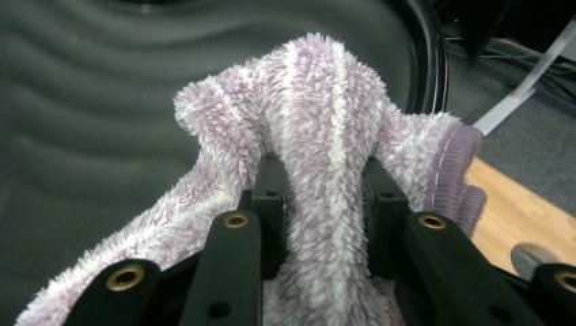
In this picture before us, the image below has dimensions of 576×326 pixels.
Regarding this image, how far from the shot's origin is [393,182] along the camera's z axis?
0.278 feet

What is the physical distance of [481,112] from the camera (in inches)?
52.11

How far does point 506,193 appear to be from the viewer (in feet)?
1.08

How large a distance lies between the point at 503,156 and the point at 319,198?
137.2 centimetres

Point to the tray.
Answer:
(95, 102)

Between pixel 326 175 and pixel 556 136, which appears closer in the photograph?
pixel 326 175

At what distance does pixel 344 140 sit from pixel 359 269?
0.04m

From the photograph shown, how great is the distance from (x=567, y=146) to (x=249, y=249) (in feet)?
5.36

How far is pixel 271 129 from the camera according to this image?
107mm

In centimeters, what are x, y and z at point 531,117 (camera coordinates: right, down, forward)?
(109.1, -20.2, 130.8)

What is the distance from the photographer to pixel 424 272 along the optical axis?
0.197ft

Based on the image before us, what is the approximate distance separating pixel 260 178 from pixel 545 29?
2115 millimetres

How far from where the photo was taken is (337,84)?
0.11m

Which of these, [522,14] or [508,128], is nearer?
[508,128]

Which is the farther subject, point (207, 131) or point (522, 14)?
point (522, 14)

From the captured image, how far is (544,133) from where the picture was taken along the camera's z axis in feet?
4.09

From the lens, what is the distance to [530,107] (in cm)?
134.5

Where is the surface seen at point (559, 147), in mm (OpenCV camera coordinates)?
(1111, -63, 1200)

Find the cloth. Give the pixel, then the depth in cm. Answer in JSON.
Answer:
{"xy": [326, 116], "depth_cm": 9.7}
